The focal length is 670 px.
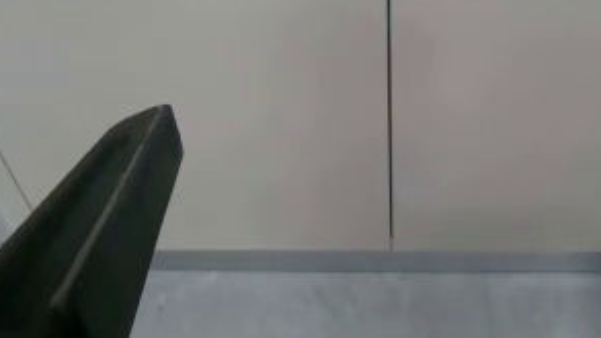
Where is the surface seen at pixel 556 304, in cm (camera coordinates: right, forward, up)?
(35.0, 88.2, -18.4)

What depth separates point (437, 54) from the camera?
587 millimetres

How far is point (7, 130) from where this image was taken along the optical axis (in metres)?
0.728

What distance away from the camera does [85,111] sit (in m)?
0.693

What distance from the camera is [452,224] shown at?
0.762 metres

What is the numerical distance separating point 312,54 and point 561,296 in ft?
1.731

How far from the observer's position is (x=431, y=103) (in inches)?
24.83

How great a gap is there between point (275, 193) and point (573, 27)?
1.186ft

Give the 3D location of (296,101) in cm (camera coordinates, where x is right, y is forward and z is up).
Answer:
(-0.3, 64.9, 6.6)

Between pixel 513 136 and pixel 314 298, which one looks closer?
pixel 513 136

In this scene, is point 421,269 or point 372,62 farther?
point 421,269

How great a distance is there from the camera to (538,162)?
67.3 centimetres

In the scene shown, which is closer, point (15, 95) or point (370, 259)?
point (15, 95)

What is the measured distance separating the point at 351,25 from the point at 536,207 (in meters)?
0.314

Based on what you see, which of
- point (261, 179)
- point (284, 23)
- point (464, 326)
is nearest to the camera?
point (284, 23)

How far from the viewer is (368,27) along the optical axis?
576 millimetres

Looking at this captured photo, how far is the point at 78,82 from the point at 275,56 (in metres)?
0.197

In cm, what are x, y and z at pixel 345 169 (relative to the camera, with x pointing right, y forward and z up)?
(4.9, 71.2, 0.1)

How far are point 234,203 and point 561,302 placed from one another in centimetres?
46.3

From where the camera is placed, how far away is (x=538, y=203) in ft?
2.369

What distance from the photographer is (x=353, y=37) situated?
58.7 cm

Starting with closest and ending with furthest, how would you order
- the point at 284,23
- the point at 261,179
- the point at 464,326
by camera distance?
1. the point at 284,23
2. the point at 261,179
3. the point at 464,326

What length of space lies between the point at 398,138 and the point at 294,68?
13.1cm
